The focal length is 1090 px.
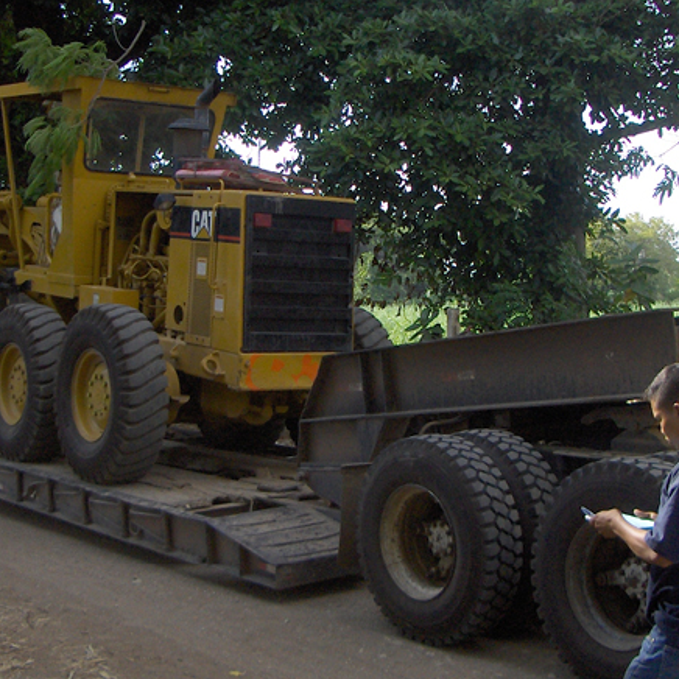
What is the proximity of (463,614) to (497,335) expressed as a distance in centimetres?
145

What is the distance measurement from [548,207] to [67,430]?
605 cm

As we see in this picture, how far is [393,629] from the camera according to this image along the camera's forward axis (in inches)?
236

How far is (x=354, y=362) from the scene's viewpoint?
6715mm

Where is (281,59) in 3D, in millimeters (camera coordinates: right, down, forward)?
(-649, -3109, 12022)

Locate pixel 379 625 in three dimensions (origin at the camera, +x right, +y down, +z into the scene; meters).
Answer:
(0.22, 1.59, 6.09)

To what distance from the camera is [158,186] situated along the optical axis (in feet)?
29.1

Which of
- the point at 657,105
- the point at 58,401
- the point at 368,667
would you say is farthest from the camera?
the point at 657,105

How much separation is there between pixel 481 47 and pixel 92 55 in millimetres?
4285

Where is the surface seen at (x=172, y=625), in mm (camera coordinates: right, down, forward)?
(-931, 1588, 6033)

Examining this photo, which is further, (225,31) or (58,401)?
(225,31)

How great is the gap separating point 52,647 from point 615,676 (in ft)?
9.09

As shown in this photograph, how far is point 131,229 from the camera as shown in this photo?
29.3ft

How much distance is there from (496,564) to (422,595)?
1.85ft

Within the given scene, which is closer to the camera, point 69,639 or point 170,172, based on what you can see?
point 69,639

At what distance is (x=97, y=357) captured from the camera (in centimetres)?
790

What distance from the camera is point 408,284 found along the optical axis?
12516 millimetres

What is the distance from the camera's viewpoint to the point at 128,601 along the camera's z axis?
21.1 feet

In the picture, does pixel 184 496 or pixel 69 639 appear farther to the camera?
pixel 184 496

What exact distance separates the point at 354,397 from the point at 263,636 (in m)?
1.59

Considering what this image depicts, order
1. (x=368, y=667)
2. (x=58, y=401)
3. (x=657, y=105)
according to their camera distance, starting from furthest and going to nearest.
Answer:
1. (x=657, y=105)
2. (x=58, y=401)
3. (x=368, y=667)

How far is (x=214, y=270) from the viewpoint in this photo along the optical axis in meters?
7.64

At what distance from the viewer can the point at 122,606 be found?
6.34 metres
